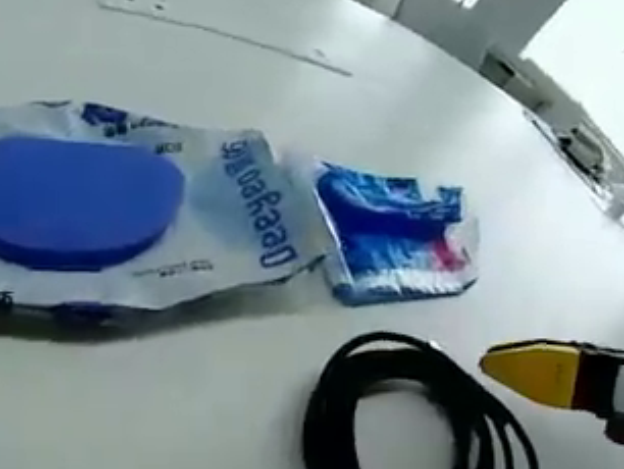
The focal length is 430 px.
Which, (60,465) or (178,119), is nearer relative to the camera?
(60,465)

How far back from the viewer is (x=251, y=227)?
0.191m

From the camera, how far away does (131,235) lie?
0.160m

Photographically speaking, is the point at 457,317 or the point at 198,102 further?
the point at 198,102

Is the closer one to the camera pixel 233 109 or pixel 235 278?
pixel 235 278

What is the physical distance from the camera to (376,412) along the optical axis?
17.5cm

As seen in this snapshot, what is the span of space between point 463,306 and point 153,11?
38.2cm

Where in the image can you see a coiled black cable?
(410, 435)

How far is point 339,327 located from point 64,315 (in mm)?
123

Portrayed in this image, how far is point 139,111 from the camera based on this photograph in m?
0.241

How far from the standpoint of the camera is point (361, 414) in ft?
0.560

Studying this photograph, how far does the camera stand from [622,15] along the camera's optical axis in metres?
1.893

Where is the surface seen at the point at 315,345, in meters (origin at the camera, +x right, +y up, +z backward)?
(0.001, -0.049, -0.185)

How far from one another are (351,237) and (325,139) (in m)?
0.123

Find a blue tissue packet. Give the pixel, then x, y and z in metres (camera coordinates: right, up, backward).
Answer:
(390,231), at (0.046, 0.002, -0.254)

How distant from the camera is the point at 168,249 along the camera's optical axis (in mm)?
171

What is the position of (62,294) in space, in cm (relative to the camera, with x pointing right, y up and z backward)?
(-8.5, -1.7, -12.9)

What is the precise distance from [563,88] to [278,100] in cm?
261.5

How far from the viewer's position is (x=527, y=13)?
2.446 meters
